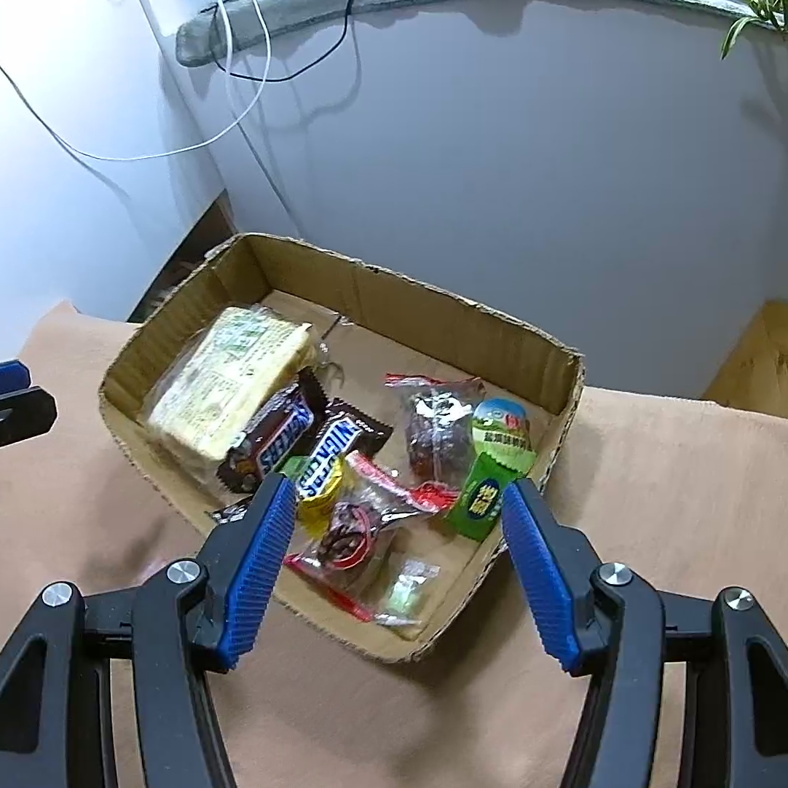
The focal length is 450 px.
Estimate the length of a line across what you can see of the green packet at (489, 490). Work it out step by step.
Actual size ≈ 7.6 cm
Opposite edges: (476, 540), (514, 402)
Size in the image = √((514 - 476)² + (540 - 402)²) = 143 px
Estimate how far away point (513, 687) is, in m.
0.181
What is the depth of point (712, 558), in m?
0.190
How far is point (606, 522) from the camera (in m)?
0.218
